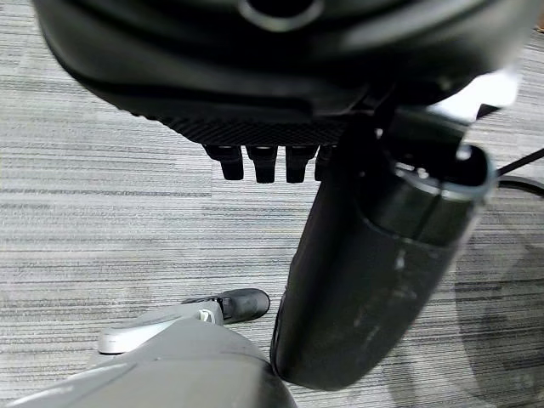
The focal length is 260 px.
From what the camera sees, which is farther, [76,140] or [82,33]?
[76,140]

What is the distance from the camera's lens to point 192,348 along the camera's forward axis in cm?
15.3

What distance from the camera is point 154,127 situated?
647 millimetres

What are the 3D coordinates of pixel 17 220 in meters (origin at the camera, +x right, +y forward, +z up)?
(-0.558, 0.534, -0.014)

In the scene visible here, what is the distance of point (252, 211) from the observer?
2.052 ft

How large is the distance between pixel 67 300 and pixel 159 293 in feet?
0.573

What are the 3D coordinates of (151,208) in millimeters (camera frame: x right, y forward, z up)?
(-304, 592, 12)

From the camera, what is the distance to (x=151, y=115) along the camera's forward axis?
0.061 metres

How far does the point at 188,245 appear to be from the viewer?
0.582 m

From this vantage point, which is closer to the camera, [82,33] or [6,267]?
[82,33]

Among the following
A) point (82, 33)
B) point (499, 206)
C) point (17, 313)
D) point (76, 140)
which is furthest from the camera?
point (499, 206)

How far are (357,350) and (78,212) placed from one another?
0.683 meters

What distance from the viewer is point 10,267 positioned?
513 mm

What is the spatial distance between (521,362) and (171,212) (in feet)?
3.016

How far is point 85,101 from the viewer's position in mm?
637

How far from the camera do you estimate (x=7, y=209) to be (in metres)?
0.536

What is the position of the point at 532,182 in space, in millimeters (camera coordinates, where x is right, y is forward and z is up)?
(744, 768, 95)

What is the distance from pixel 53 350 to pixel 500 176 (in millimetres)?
1163

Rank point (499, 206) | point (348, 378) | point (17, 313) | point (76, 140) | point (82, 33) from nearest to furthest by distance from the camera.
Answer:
point (82, 33)
point (348, 378)
point (17, 313)
point (76, 140)
point (499, 206)

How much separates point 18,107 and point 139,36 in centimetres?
85.9

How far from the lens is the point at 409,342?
59.9 cm

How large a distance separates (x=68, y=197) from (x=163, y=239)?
22.3 cm

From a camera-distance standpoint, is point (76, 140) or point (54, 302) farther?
point (76, 140)
